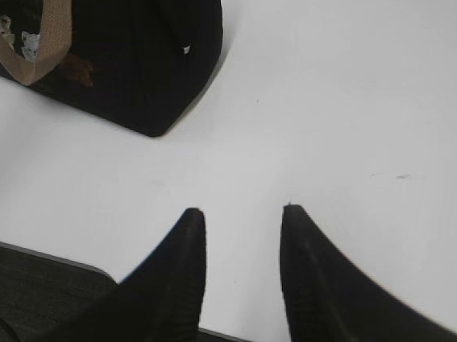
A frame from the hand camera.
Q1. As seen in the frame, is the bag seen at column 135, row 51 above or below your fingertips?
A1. The bag seen at column 135, row 51 appears above the fingertips in the frame.

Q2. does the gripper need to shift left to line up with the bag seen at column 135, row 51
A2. Yes.

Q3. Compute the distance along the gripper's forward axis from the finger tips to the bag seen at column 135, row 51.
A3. Roughly 10 inches ahead of the tips.

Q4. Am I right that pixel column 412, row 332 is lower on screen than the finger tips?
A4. Yes.

